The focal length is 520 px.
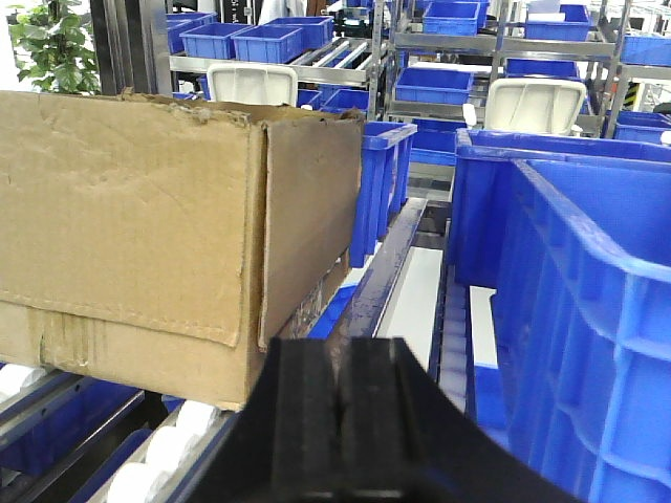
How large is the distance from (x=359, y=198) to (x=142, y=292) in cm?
34.5

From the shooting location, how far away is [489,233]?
2.176ft

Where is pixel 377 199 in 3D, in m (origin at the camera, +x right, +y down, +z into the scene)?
(0.057, -0.047, 0.694)

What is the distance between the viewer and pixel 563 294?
0.271 meters

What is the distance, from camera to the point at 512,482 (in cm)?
7.0

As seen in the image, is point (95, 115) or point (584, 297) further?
point (95, 115)

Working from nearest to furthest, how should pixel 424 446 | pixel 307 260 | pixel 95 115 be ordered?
pixel 424 446
pixel 95 115
pixel 307 260

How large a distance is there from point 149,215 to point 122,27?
2.171 feet

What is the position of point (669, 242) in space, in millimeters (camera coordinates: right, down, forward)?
(355, 8, 557)

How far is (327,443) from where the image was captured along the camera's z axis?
8.2 centimetres

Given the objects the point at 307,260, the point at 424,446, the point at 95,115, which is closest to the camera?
the point at 424,446

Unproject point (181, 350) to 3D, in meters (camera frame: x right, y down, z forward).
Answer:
(-0.106, 0.080, 0.360)

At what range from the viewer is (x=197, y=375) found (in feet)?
1.198

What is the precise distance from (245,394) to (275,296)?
0.070 meters

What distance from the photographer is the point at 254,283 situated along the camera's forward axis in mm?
337

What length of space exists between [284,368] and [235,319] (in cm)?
24.7

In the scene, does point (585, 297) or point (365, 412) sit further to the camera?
point (585, 297)

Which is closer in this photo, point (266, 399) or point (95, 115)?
point (266, 399)

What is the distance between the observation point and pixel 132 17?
85.8 centimetres

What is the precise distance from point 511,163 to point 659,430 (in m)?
0.473

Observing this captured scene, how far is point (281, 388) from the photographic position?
9.7 centimetres

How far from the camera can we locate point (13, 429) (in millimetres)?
373

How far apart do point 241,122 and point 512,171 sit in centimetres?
42.9
